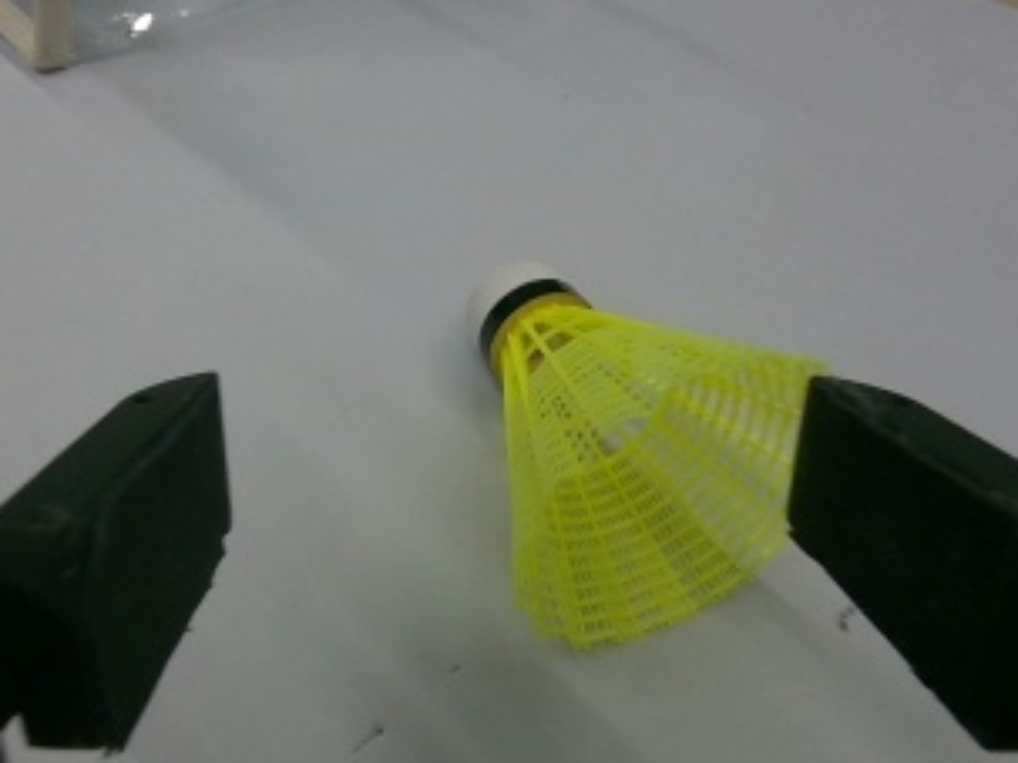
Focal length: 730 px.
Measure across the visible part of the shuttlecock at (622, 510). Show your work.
True size: about 6.1 cm
Endpoints: (593, 647), (661, 329)
Size in the image = sqrt((661 - 593)^2 + (647 - 329)^2) = 325 px
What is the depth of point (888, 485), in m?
0.08
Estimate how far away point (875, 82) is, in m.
0.26
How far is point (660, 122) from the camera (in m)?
0.24
